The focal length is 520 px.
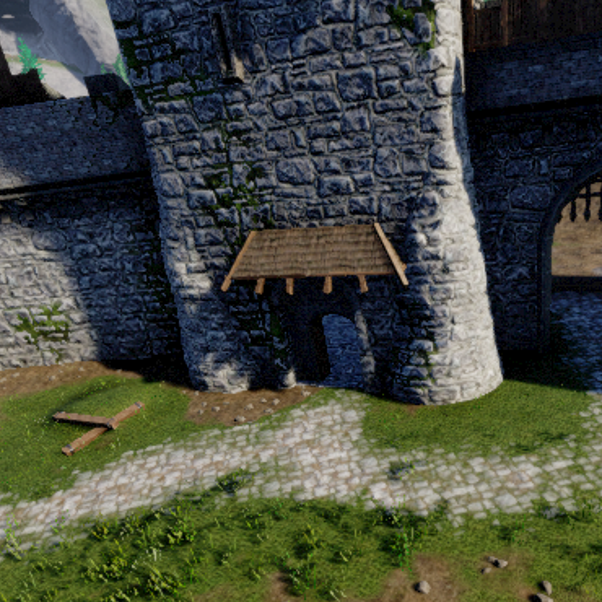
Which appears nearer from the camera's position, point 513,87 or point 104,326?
point 513,87

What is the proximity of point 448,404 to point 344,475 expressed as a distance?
453 centimetres

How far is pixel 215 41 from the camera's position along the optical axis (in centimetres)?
1584

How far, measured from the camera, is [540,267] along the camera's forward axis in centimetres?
1724

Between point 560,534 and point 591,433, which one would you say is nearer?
point 560,534

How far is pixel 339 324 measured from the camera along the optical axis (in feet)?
80.0

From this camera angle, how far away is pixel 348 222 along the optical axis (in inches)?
640

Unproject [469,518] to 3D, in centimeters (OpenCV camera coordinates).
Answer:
(397, 511, 1134)

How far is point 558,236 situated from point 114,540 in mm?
30121

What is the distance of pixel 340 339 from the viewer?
22.7m

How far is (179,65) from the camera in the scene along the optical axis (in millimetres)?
16738

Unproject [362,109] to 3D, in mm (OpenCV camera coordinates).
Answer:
(1798, -5205, 14961)

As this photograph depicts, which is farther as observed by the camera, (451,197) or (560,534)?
(451,197)

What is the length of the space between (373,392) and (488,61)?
1093 centimetres

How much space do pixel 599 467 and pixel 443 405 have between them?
202 inches

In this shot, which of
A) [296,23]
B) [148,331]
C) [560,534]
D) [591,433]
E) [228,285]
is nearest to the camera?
[560,534]

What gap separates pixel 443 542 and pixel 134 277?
646 inches

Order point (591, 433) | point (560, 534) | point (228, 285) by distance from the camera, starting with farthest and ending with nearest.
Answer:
point (228, 285) → point (591, 433) → point (560, 534)

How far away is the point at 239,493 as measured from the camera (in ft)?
45.9

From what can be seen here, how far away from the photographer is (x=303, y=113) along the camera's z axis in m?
15.7

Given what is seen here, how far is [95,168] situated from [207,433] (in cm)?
1056

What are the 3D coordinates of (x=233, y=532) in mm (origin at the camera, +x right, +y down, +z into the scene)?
(-1613, 5737, 12582)

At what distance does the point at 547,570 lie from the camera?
954 centimetres
